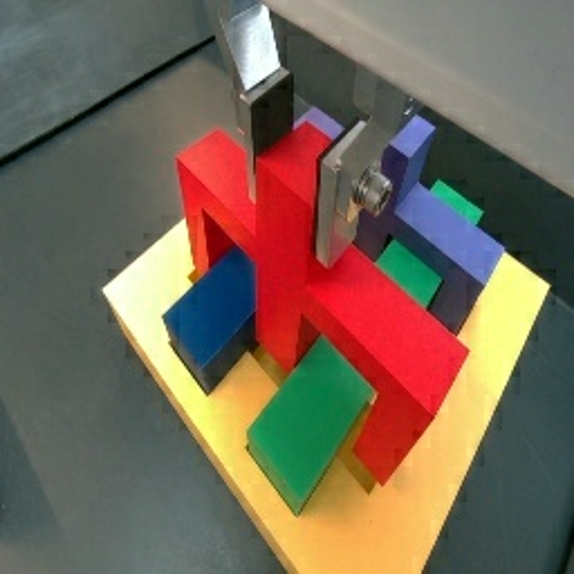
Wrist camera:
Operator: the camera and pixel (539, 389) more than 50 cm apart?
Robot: no
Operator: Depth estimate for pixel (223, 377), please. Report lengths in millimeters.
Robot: 214 mm from the camera.
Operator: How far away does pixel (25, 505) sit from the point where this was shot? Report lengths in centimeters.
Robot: Looks like 23.0 cm.
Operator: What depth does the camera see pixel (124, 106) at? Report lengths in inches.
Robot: I'd estimate 16.5 in.
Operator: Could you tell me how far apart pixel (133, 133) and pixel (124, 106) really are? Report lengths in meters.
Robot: About 0.043 m apart.
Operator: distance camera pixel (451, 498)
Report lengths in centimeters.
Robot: Approximately 18.9 cm.
